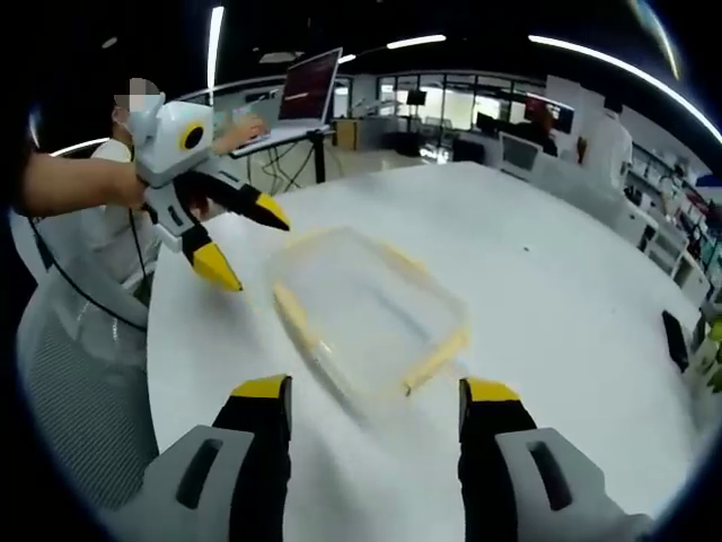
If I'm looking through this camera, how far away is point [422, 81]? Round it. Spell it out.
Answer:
Three hundred seventy-four centimetres.
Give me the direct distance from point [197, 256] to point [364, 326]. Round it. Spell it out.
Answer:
Seventeen centimetres.
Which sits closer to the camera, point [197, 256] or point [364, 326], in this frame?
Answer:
Point [197, 256].
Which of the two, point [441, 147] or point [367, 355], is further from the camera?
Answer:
Point [441, 147].
